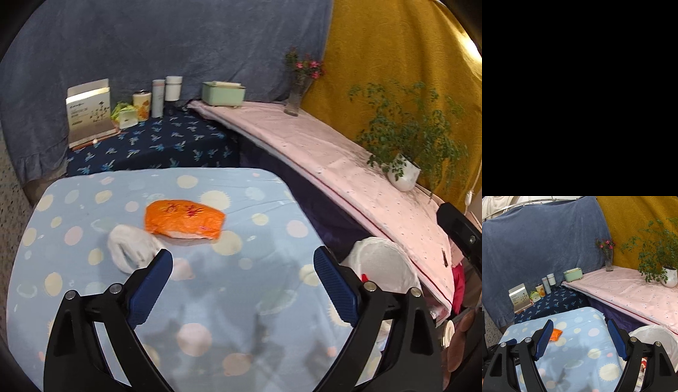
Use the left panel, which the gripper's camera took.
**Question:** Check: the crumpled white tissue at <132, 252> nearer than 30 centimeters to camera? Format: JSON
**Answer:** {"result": true}

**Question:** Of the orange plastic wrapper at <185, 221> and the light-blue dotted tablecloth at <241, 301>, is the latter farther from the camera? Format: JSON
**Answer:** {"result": false}

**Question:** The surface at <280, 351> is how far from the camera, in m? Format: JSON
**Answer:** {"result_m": 0.178}

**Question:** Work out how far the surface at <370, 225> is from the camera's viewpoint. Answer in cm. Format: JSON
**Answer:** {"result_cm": 39.7}

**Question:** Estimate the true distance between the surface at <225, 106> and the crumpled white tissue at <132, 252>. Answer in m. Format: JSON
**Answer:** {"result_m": 0.811}

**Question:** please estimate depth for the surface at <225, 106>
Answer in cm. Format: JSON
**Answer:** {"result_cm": 84.0}

